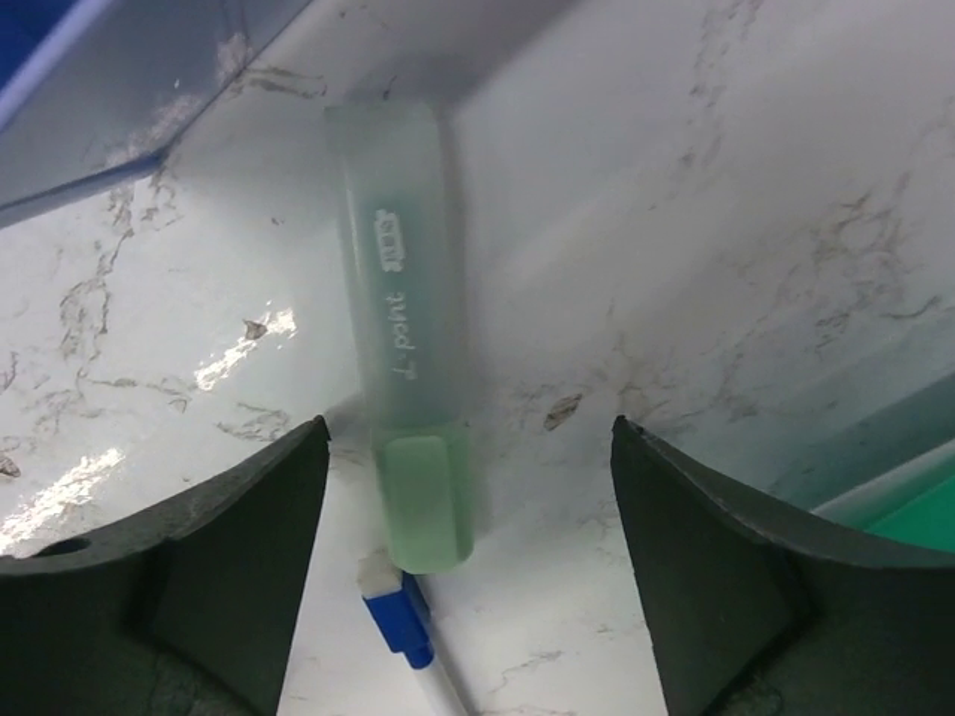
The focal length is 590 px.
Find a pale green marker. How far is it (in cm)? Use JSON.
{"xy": [405, 388], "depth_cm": 14.2}
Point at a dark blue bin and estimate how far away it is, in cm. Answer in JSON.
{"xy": [118, 90], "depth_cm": 7.4}
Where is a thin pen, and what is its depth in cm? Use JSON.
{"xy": [394, 619], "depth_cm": 16.6}
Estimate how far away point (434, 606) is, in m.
0.181
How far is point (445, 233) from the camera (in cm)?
13.3
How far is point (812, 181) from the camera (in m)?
0.135
